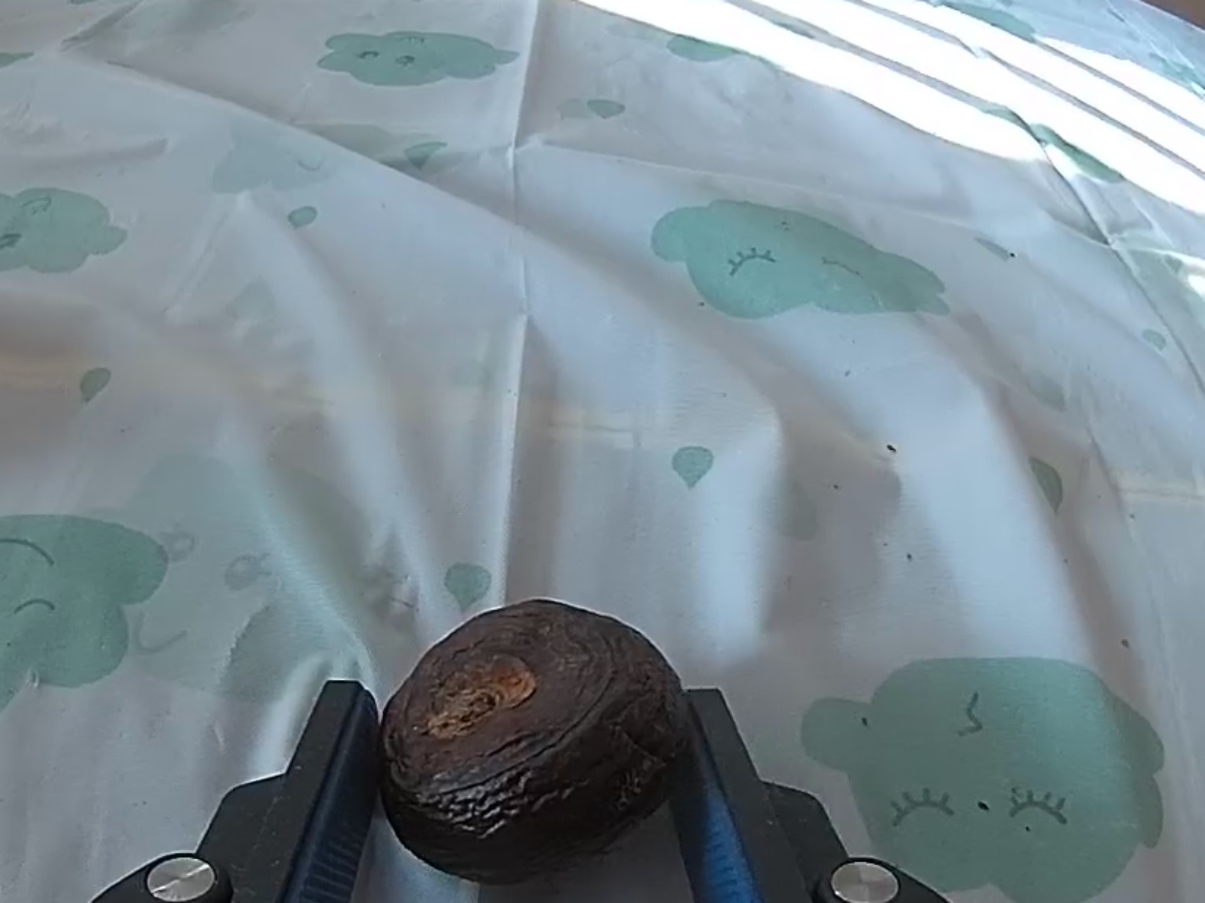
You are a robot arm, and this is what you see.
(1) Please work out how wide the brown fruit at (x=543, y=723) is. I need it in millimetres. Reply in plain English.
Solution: Something like 39 mm.
